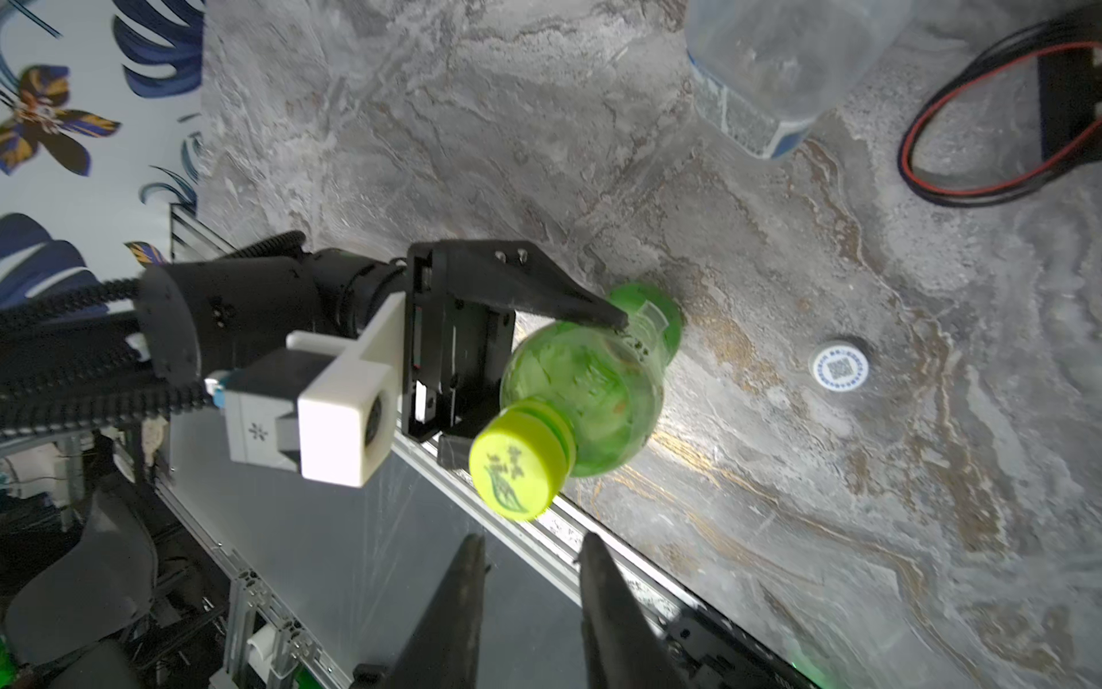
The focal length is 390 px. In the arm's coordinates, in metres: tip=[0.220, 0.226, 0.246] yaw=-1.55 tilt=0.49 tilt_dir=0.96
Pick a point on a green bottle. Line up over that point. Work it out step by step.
Green bottle: at (575, 422)
Spot straight below the gripper: (593, 459)
Gap right in the image ≈ -0.007 m
Gap up in the image ≈ 0.014 m
Image right, in the arm's axes = (cos(yaw), sin(yaw)) = (cos(-1.55), sin(-1.55)) = (0.021, -1.000)
Image up, in the arm's axes = (-sin(yaw), cos(yaw)) = (1.000, 0.021)
Move = gap right × image right + gap up × image up = -0.007 × (0.021, -1.000) + 0.014 × (1.000, 0.021) = (0.014, 0.007) m
Goal = tip + move = (0.220, 0.226) + (0.014, 0.007) = (0.234, 0.233) m
Distance to move = √(0.014² + 0.007²) = 0.016 m
Lined up to begin with (within 0.02 m)? 0.016 < 0.02, so yes
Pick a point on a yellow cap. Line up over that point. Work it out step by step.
Yellow cap: at (522, 451)
Spot straight below the gripper: (593, 459)
Gap right in the image ≈ -0.014 m
Gap up in the image ≈ 0.015 m
Image right, in the arm's axes = (cos(yaw), sin(yaw)) = (cos(-1.55), sin(-1.55)) = (0.021, -1.000)
Image up, in the arm's axes = (-sin(yaw), cos(yaw)) = (1.000, 0.021)
Move = gap right × image right + gap up × image up = -0.014 × (0.021, -1.000) + 0.015 × (1.000, 0.021) = (0.015, 0.014) m
Goal = tip + move = (0.220, 0.226) + (0.015, 0.014) = (0.235, 0.240) m
Distance to move = √(0.015² + 0.014²) = 0.021 m
Lined up to begin with (within 0.02 m)? 0.021 ≥ 0.02, so no
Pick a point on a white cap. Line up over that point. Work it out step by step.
White cap: at (839, 362)
Spot straight below the gripper: (593, 459)
Gap right in the image ≈ 0.118 m
Gap up in the image ≈ 0.008 m
Image right, in the arm's axes = (cos(yaw), sin(yaw)) = (cos(-1.55), sin(-1.55)) = (0.021, -1.000)
Image up, in the arm's axes = (-sin(yaw), cos(yaw)) = (1.000, 0.021)
Move = gap right × image right + gap up × image up = 0.118 × (0.021, -1.000) + 0.008 × (1.000, 0.021) = (0.010, -0.118) m
Goal = tip + move = (0.220, 0.226) + (0.010, -0.118) = (0.230, 0.108) m
Distance to move = √(0.010² + (-0.118)²) = 0.118 m
Lined up to begin with (within 0.02 m)? 0.118 ≥ 0.02, so no
